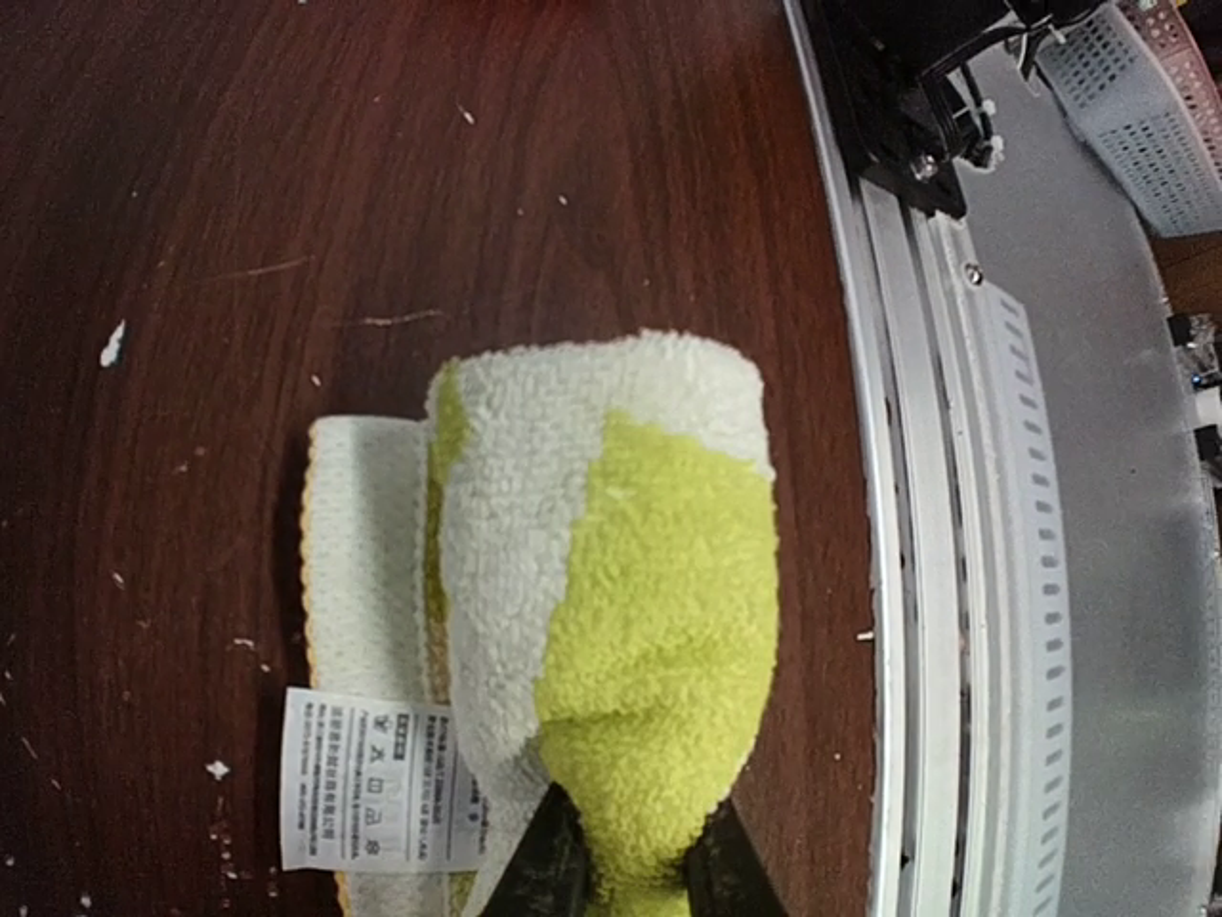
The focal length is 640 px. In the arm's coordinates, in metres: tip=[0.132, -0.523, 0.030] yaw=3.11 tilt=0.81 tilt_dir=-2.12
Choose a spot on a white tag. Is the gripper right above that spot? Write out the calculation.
White tag: pixel (379, 797)
Spot straight below the gripper: (574, 780)
Error right in the picture ≈ -0.038 m
Error up in the picture ≈ -0.002 m
Picture right, in the arm's axes = (cos(yaw), sin(yaw)) = (cos(3.11), sin(3.11)) = (-1.000, 0.032)
Picture up, in the arm's axes = (-sin(yaw), cos(yaw)) = (-0.032, -1.000)
Move = error right * picture right + error up * picture up = -0.038 * (-1.000, 0.032) + (-0.002) * (-0.032, -1.000) = (0.038, 0.001) m
Target = tip + move = (0.132, -0.523) + (0.038, 0.001) = (0.170, -0.522) m
Distance to move = sqrt(0.038^2 + 0.001^2) = 0.038 m
Lined up (within 0.02 m)? 0.038 >= 0.02, so no
